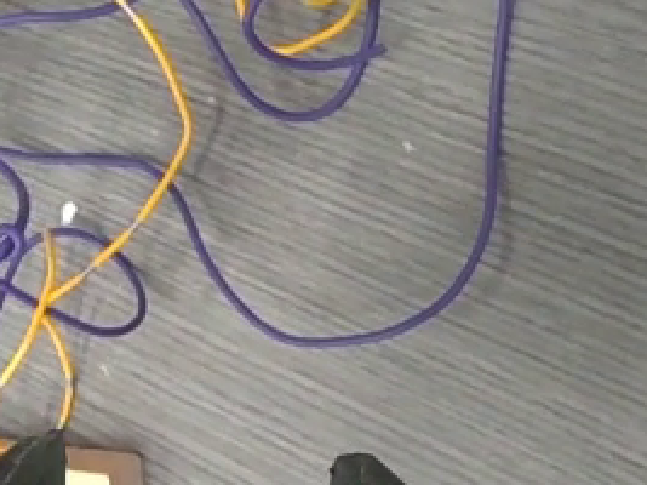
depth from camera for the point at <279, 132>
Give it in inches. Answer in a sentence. It's roughly 8.5 in from the lens.
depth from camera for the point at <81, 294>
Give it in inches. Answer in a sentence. It's roughly 9.5 in from the lens.
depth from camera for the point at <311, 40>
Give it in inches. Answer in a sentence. It's roughly 8.3 in from the lens.
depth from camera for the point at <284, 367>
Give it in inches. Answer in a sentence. It's roughly 8.8 in from the lens.
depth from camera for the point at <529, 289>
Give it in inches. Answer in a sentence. It's roughly 8.0 in from the lens.
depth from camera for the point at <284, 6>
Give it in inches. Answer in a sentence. It's roughly 8.3 in from the lens.
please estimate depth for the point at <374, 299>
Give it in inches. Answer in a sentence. It's 8.4 in away.
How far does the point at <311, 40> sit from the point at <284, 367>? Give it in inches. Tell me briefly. 2.7 in
